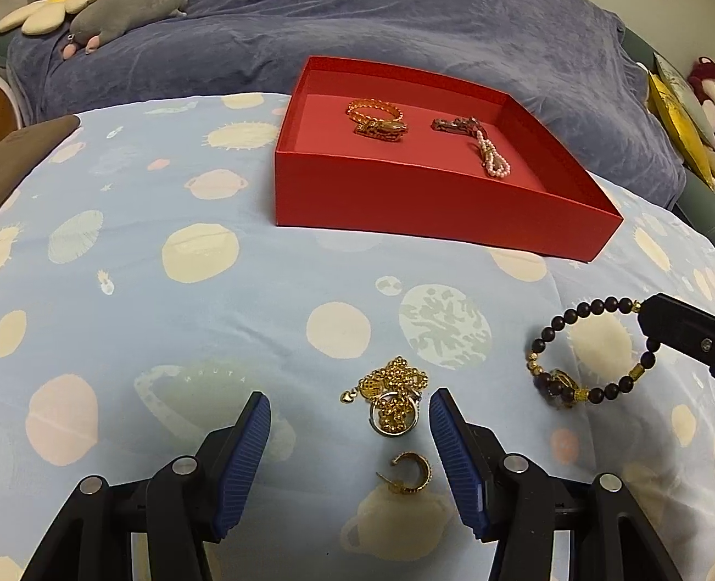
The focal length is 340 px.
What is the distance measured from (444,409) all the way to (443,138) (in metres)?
0.29

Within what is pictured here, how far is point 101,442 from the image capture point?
102 millimetres

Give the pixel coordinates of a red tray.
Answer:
(432, 209)

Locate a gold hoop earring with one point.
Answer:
(410, 473)

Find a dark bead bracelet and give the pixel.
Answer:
[591,352]

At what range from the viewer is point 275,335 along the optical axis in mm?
150

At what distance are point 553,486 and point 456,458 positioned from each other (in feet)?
0.10

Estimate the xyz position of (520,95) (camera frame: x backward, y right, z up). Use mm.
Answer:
(-675, 404, 490)

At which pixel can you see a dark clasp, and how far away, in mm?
(453, 124), 318 mm

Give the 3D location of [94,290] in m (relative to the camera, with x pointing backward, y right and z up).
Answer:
(-0.146, -0.144, 0.003)

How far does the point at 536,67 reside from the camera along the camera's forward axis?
80.3 centimetres

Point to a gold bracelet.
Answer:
(377, 118)

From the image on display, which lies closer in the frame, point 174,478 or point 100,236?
point 174,478

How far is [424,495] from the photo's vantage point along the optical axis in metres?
0.12

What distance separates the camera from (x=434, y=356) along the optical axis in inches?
6.15

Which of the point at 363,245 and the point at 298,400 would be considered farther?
the point at 363,245

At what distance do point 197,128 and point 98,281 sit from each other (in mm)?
182

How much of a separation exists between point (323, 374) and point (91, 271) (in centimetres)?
14.8

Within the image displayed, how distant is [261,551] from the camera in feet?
0.30

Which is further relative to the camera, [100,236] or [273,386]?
[100,236]

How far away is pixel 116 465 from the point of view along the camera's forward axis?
98mm

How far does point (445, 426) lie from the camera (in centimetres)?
9.8
